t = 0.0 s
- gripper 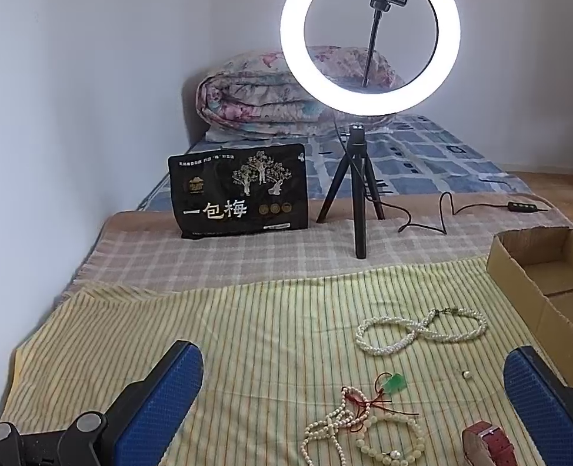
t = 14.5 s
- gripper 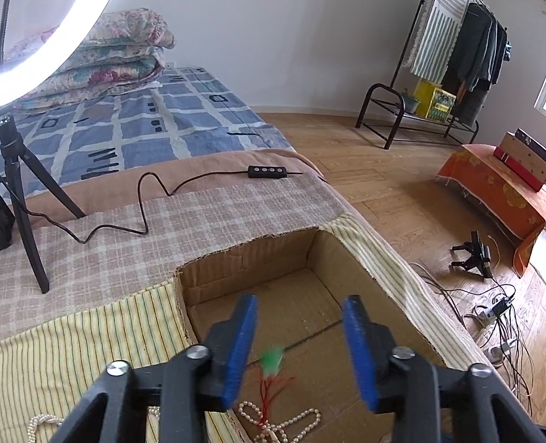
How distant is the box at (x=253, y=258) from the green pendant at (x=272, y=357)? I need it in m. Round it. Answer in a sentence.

The green pendant at (x=272, y=357) and the box at (x=253, y=258) are 0.10 m apart.

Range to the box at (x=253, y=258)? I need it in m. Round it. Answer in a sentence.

From where the picture was taken, the box at (x=253, y=258) is about 0.27 m away.

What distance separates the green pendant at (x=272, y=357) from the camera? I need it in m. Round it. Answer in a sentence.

The photo places the green pendant at (x=272, y=357) at a depth of 0.23 m.

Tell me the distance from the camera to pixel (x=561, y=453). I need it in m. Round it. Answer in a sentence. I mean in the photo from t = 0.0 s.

From where the picture was taken, pixel (x=561, y=453) is about 0.05 m away.

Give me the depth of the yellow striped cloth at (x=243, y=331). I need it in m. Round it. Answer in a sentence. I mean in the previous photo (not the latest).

Measured from the camera, the yellow striped cloth at (x=243, y=331) is 0.42 m away.

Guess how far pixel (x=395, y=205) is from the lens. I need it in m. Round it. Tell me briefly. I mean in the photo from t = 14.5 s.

The camera sees pixel (x=395, y=205) at a depth of 1.11 m.

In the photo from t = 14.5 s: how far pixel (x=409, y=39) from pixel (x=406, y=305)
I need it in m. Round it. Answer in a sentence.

Pixel (x=406, y=305) lies at a distance from pixel (x=409, y=39) of about 1.71 m.

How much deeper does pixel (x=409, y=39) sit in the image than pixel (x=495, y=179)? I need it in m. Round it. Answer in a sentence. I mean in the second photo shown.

From the viewpoint, pixel (x=409, y=39) is farther than pixel (x=495, y=179) by approximately 0.19 m.

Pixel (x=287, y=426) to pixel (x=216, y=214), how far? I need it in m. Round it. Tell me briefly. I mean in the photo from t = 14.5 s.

The distance separating pixel (x=287, y=426) and pixel (x=216, y=214) is roughly 0.28 m.

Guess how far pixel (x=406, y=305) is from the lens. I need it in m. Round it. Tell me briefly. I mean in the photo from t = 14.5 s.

Pixel (x=406, y=305) sits 0.30 m from the camera.

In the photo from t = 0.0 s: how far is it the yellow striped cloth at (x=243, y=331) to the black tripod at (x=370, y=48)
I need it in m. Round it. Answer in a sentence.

The yellow striped cloth at (x=243, y=331) and the black tripod at (x=370, y=48) sit about 0.42 m from each other.

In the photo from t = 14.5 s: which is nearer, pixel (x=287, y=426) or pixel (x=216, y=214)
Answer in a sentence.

Looking at pixel (x=287, y=426) and pixel (x=216, y=214), what sits nearer the lens is pixel (x=287, y=426).

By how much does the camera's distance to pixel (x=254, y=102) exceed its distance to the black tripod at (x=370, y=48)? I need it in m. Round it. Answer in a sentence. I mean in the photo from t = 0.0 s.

Pixel (x=254, y=102) sits deeper in the scene than the black tripod at (x=370, y=48), by 0.75 m.

